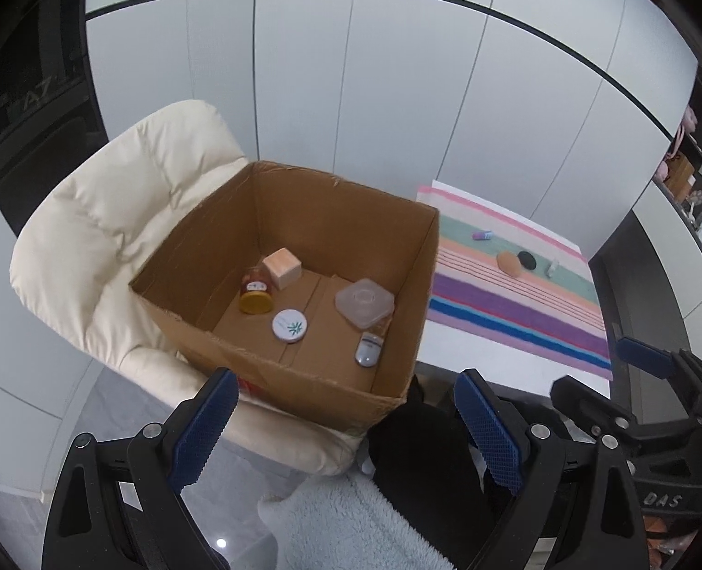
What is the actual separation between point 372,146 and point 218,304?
96.2cm

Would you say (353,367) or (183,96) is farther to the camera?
(183,96)

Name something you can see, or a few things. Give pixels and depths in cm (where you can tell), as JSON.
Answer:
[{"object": "chair", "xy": [104, 222]}, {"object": "box", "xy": [396, 277], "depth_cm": 48.9}]

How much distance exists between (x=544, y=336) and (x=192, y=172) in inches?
30.32

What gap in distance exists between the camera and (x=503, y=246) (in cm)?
61.3

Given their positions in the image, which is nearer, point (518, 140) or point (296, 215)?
point (296, 215)

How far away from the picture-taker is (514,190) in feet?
3.298

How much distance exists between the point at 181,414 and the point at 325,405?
20.5 cm

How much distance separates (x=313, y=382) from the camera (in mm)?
214

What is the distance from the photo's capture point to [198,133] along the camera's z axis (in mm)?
425

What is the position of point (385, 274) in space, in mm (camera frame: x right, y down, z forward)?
(60, -18, 491)

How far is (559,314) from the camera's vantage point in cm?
51.4

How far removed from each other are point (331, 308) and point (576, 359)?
1.753ft

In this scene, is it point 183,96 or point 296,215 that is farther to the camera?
point 183,96

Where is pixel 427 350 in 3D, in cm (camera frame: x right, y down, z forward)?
(12.3, 10.4, 43.4)

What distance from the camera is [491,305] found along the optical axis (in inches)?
19.76

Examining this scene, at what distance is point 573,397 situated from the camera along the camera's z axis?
96 millimetres

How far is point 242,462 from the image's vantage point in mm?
651
